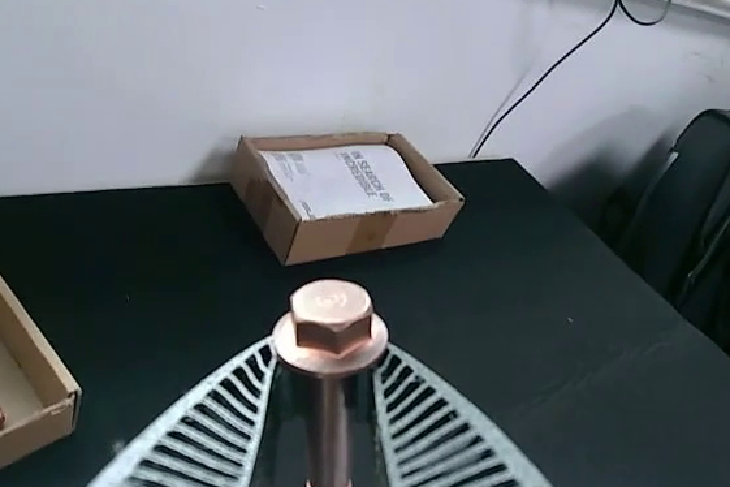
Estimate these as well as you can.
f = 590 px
1. Which vertical direction in the frame gets the copper bolt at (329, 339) over to the cardboard box at (298, 238)?
up
2. To put the black cloth at (147, 284) where the copper bolt is, should it go right or left in the photo?
right
3. in the frame, does the black cloth at (147, 284) sit left or right of the cardboard box at (298, 238)?
left
4. Would you say the black cloth at (147, 284) is closer to the viewer than the copper bolt, or farther from the viewer?
farther
5. Would getting the cardboard box at (298, 238) to the copper bolt involve moving it closer to the camera or farther from the camera?
closer
